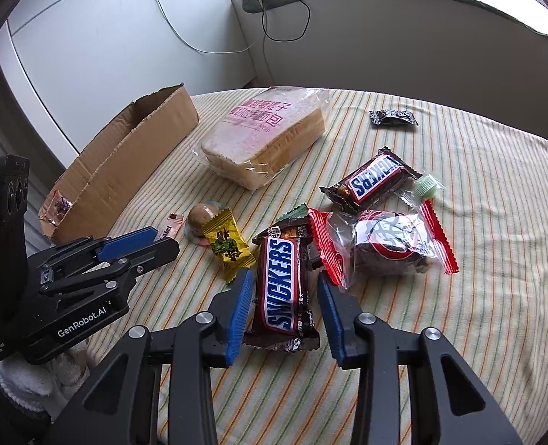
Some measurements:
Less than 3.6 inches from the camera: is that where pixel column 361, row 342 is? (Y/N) Y
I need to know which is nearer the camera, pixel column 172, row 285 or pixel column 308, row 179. Pixel column 172, row 285
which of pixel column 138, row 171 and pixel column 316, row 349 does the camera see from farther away Pixel column 138, row 171
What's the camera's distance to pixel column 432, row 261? 4.2 inches
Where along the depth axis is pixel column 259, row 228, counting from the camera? 6.6 inches
